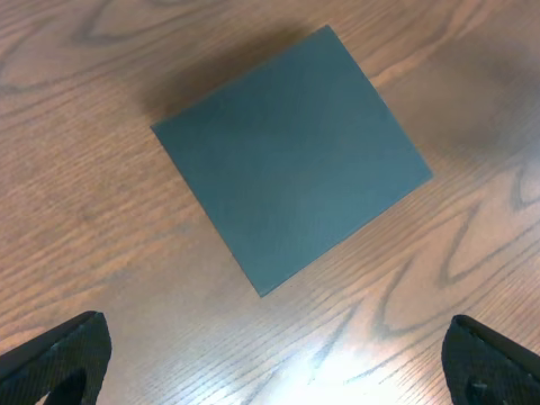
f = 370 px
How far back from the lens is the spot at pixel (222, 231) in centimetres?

31.8 cm.

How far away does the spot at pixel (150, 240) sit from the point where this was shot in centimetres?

39.6 cm.

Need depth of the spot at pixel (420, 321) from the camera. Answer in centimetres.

41.6 cm.

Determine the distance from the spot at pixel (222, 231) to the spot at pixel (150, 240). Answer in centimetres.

11.9 cm.

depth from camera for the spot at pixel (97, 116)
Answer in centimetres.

40.7 cm.

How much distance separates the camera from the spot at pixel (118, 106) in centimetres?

41.1 cm.

